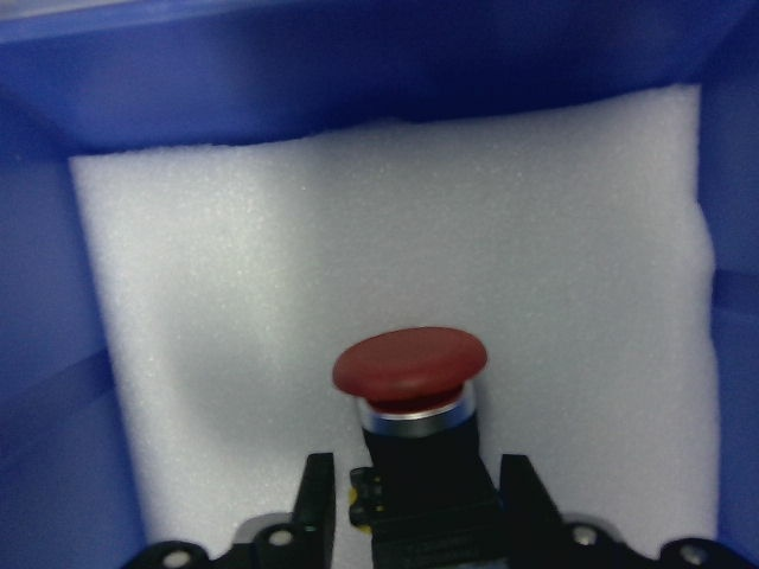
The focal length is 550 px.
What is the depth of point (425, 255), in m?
0.180
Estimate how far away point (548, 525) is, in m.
0.118
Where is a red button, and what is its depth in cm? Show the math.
Pixel: (412, 364)
Edge pixels: (334, 375), (487, 356)
Size in pixels = sqrt((487 - 334)^2 + (375 - 356)^2) = 154 px
Real size: about 4.5 cm
Depth = focal length * real size / size in pixels = 550 * 4.5 / 154 = 16.1 cm
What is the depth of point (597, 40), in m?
0.147
